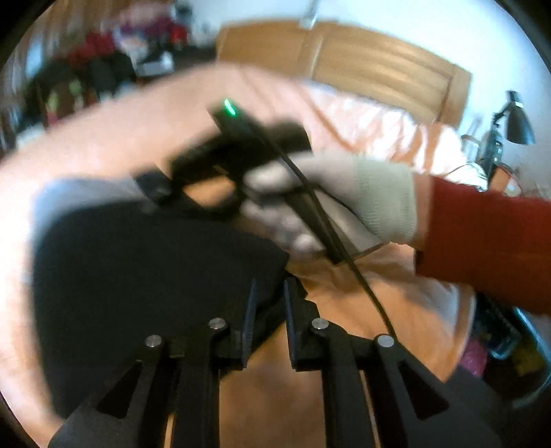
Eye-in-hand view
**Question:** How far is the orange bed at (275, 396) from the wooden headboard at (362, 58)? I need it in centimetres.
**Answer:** roughly 116.4 centimetres

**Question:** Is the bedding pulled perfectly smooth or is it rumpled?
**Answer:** The bedding looks rumpled, with loose folds.

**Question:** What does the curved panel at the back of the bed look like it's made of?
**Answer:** Light-coloured wood

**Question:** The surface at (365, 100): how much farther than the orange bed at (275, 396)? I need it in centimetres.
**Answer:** roughly 44.2 centimetres

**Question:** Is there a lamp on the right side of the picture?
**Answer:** Yes, a dark one

